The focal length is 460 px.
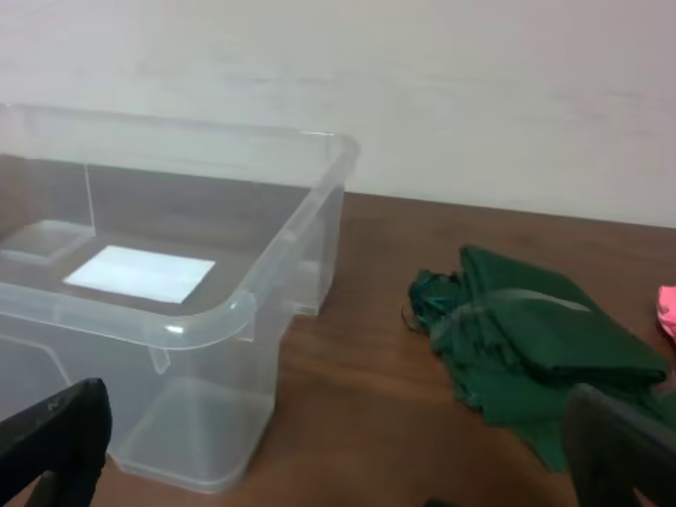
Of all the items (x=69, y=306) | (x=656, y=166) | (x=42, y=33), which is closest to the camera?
(x=69, y=306)

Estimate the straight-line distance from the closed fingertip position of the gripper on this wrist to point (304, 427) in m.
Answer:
0.217

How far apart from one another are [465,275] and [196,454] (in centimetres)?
23.6

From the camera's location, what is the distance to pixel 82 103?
661 mm

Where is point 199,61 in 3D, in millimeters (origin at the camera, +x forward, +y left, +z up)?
(597, 182, 253)

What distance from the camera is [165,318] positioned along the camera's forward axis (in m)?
0.181

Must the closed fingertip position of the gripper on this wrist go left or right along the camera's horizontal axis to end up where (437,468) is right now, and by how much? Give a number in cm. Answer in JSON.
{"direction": "right", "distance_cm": 6.0}

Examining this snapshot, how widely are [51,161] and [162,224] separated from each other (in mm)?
137

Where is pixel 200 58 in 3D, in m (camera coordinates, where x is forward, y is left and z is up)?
(0.594, 0.180, 0.256)

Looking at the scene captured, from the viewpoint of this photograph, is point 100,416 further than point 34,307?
No

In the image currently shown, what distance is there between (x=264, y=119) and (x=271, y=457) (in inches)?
18.06

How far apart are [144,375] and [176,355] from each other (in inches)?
1.18

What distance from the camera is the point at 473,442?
0.289 m

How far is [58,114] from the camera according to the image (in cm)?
45.9

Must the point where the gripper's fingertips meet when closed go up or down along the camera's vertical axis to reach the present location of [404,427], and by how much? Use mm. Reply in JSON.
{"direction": "down", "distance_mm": 79}

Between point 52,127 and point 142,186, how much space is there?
0.111 metres

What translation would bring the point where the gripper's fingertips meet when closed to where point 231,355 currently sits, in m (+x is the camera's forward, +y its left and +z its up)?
(0.105, 0.046, -0.010)

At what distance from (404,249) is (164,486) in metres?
0.326

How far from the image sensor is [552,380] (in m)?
0.278

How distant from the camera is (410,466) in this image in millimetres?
273

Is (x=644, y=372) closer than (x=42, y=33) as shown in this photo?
Yes

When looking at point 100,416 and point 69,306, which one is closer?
point 100,416

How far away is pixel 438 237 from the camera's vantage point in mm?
527

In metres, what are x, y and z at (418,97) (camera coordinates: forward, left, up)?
(0.560, -0.100, 0.191)

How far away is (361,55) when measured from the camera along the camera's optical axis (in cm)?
55.2

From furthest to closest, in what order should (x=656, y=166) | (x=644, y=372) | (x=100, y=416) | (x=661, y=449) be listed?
1. (x=656, y=166)
2. (x=644, y=372)
3. (x=100, y=416)
4. (x=661, y=449)

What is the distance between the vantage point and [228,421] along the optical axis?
22.2 centimetres
